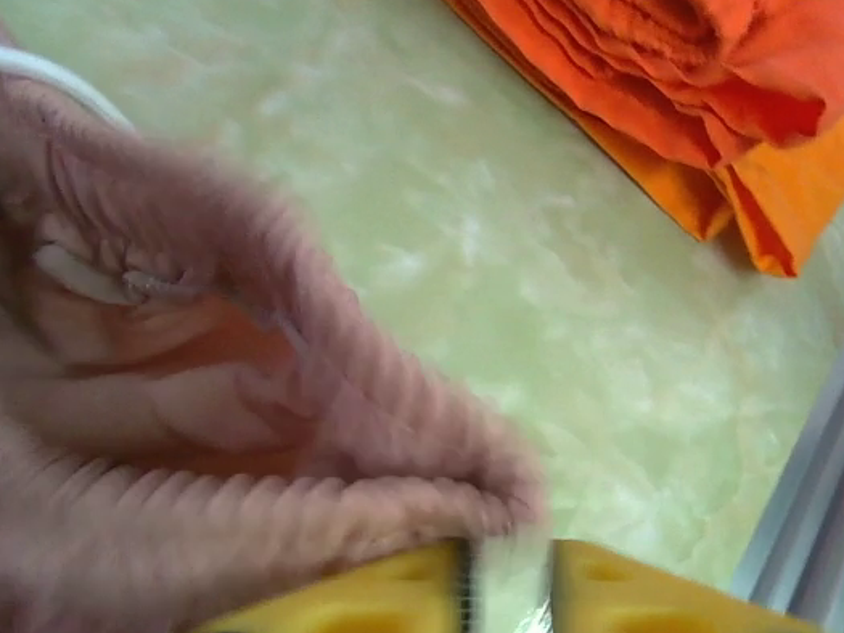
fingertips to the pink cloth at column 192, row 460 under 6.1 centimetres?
no

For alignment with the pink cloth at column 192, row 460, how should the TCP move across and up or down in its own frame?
8.0 centimetres to the left; 3.2 centimetres down

